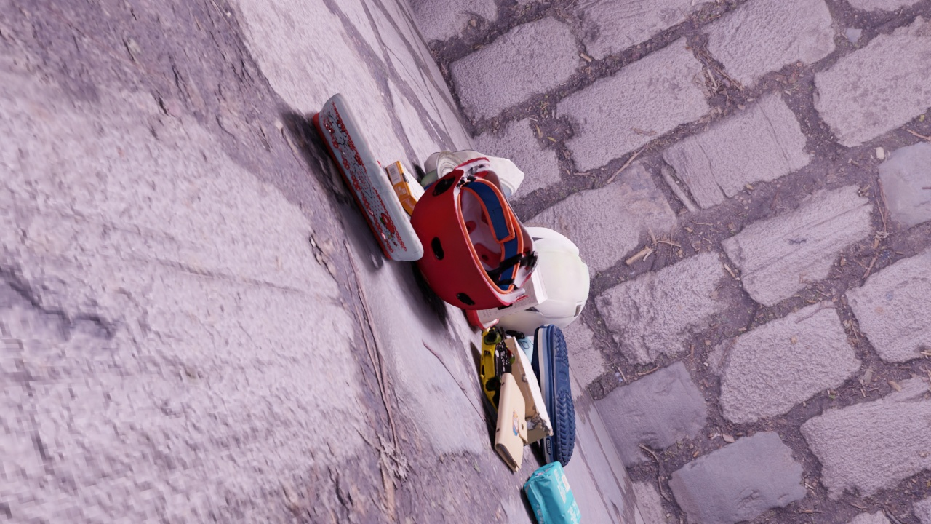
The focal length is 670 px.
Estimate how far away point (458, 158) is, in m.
1.349
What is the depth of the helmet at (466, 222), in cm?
95.4
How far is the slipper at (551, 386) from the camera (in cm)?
119.3
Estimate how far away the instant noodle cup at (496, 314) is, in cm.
114.3
